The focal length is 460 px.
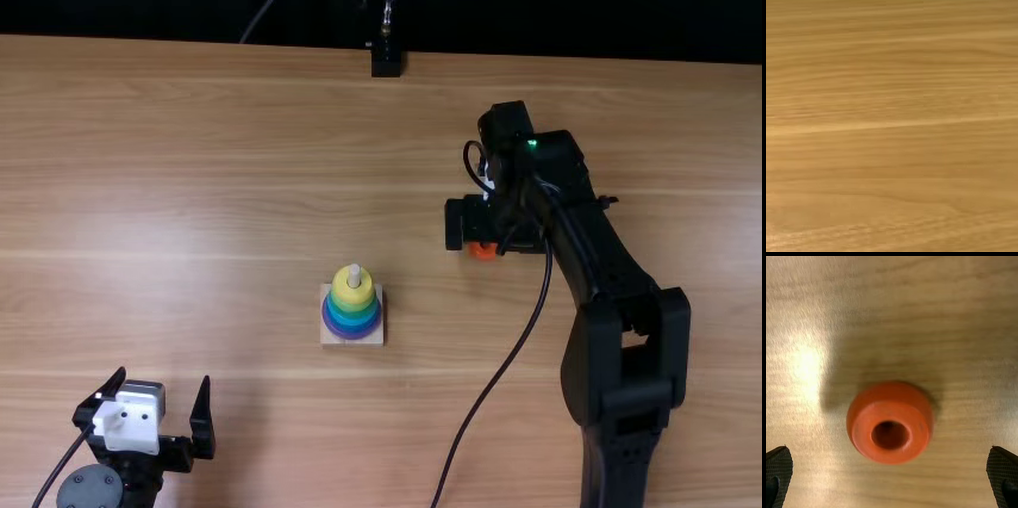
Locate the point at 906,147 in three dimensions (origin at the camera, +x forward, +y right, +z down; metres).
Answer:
(0.301, 0.009, 0.014)

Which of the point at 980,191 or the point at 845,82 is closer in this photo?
the point at 980,191

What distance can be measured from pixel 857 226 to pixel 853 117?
9.3cm

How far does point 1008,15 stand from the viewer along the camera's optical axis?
0.44 metres

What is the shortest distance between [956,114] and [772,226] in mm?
153

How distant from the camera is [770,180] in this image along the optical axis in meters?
0.27

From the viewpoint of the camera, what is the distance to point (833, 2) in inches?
17.43

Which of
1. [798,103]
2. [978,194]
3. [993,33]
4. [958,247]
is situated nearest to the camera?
[958,247]

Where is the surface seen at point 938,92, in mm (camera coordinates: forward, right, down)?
(347, 34, -25)

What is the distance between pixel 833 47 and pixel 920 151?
138mm

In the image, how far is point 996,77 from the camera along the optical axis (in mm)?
368

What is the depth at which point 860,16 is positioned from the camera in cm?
42.6

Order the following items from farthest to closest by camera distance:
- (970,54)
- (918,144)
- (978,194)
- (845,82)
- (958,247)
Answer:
(970,54), (845,82), (918,144), (978,194), (958,247)

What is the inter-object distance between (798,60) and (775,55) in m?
0.02

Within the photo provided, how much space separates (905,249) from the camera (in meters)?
0.24

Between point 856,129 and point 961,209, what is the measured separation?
0.09m

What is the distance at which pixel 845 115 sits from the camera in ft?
1.05

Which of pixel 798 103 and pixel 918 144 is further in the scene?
pixel 798 103

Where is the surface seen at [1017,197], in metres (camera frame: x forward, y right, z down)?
(0.276, 0.074, 0.043)

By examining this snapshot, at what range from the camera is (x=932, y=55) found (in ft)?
1.26

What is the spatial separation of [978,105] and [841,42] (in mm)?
131

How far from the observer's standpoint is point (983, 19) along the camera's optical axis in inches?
17.19

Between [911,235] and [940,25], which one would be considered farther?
[940,25]
